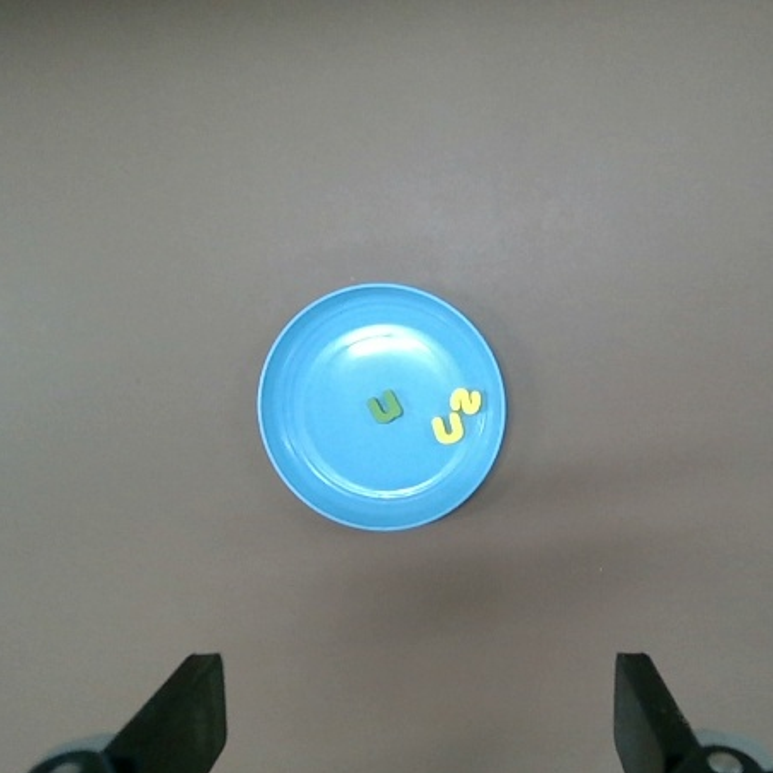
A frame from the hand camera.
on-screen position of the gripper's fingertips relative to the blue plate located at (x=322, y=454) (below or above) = below
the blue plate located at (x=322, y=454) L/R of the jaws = left
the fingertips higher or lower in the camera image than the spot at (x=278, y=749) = higher
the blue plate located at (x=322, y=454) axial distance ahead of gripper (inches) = 15.2
